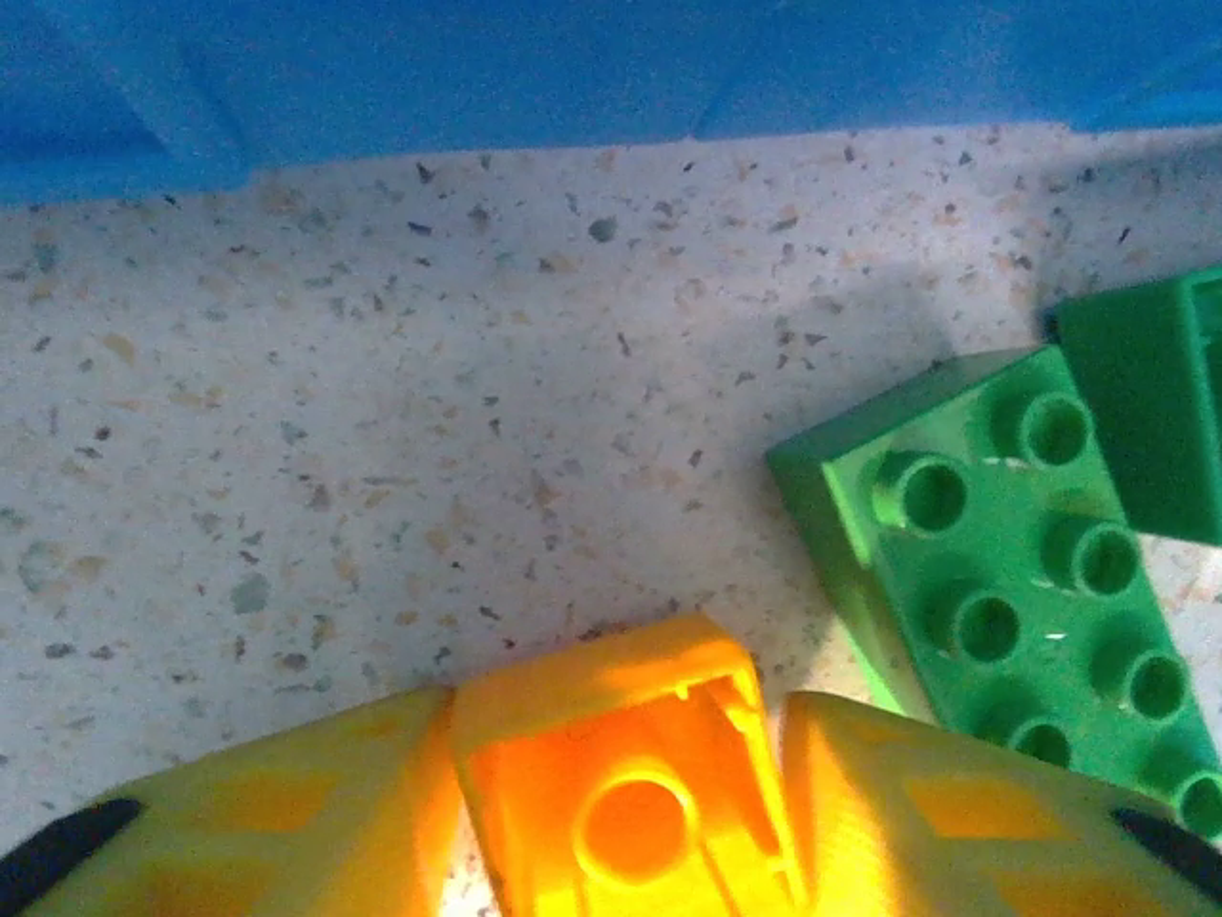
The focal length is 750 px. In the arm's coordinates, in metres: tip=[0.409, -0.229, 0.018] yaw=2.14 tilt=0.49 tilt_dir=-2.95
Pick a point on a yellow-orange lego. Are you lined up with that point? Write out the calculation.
Yellow-orange lego: pixel (621, 774)
Spot straight below the gripper: (621, 730)
Gap right in the picture: about -0.004 m
Gap up in the picture: about 0.004 m
Picture right, in the arm's axes = (cos(yaw), sin(yaw)) = (cos(2.14), sin(2.14)) = (-0.539, 0.842)
Picture up, in the arm's axes = (-sin(yaw), cos(yaw)) = (-0.842, -0.539)
Move = gap right * picture right + gap up * picture up = -0.004 * (-0.539, 0.842) + 0.004 * (-0.842, -0.539) = (-0.001, -0.006) m
New position = tip + move = (0.409, -0.229) + (-0.001, -0.006) = (0.408, -0.235) m
Distance to move = sqrt((-0.001)^2 + (-0.006)^2) = 0.006 m
Lined up (within 0.02 m)? 0.006 < 0.02, so yes
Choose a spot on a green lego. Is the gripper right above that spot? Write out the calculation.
Green lego: pixel (993, 575)
Spot straight below the gripper: (621, 730)
Gap right in the picture: about 0.040 m
Gap up in the picture: about 0.021 m
Picture right, in the arm's axes = (cos(yaw), sin(yaw)) = (cos(2.14), sin(2.14)) = (-0.539, 0.842)
Picture up, in the arm's axes = (-sin(yaw), cos(yaw)) = (-0.842, -0.539)
Move = gap right * picture right + gap up * picture up = 0.040 * (-0.539, 0.842) + 0.021 * (-0.842, -0.539) = (-0.039, 0.022) m
New position = tip + move = (0.409, -0.229) + (-0.039, 0.022) = (0.370, -0.207) m
Distance to move = sqrt((-0.039)^2 + 0.022^2) = 0.045 m
Lined up (within 0.02 m)? 0.045 >= 0.02, so no
